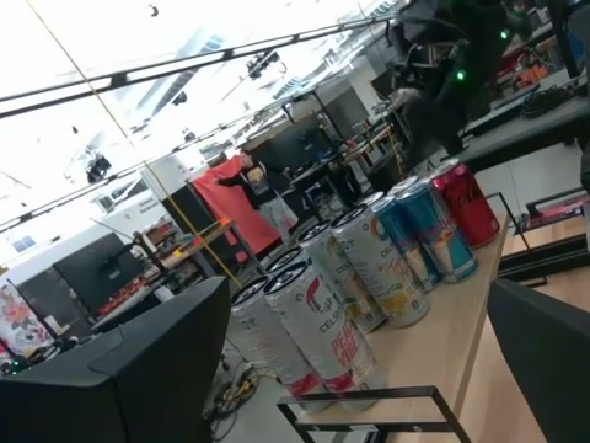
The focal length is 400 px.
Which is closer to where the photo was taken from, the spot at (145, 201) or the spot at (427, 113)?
the spot at (427, 113)
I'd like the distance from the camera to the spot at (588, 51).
1.8 feet
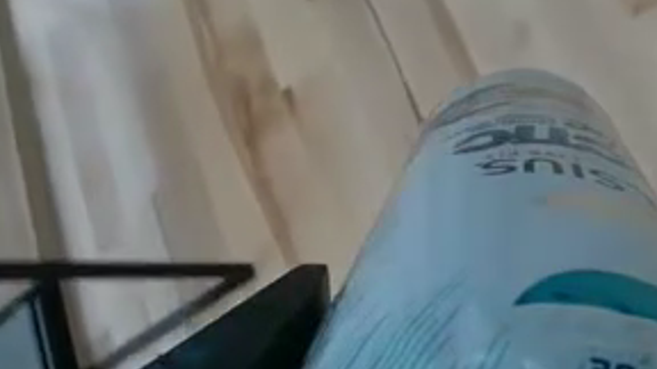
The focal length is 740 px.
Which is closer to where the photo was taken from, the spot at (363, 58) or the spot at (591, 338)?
the spot at (591, 338)
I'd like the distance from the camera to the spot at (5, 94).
1.4 feet
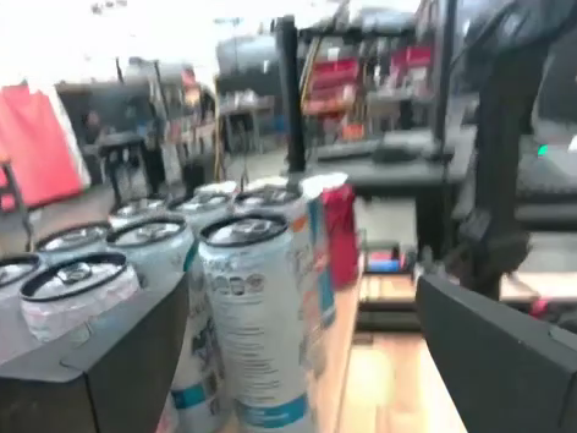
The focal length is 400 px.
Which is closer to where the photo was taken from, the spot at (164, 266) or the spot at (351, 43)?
the spot at (164, 266)
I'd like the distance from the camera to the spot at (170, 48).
15.8 feet
